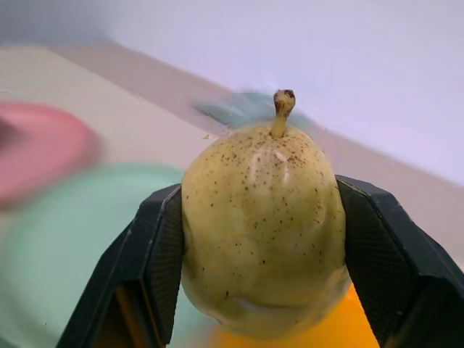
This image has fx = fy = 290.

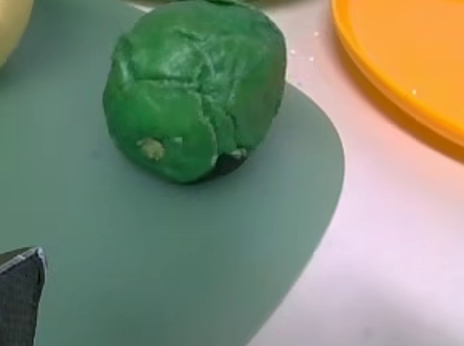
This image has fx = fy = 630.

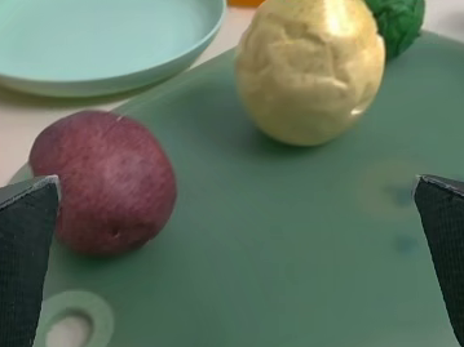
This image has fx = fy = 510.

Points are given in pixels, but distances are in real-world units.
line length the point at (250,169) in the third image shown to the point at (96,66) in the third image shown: 133 mm
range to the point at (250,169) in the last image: 256 mm
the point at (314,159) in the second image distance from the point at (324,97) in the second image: 40 mm
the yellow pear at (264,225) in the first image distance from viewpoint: 74 mm
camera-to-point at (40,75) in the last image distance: 308 mm
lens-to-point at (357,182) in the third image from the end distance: 88 mm
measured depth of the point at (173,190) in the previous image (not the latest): 206 mm
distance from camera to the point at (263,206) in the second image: 206 mm
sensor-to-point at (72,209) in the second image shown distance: 194 mm
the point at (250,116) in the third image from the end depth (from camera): 481 mm
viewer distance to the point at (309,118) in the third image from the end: 541 mm
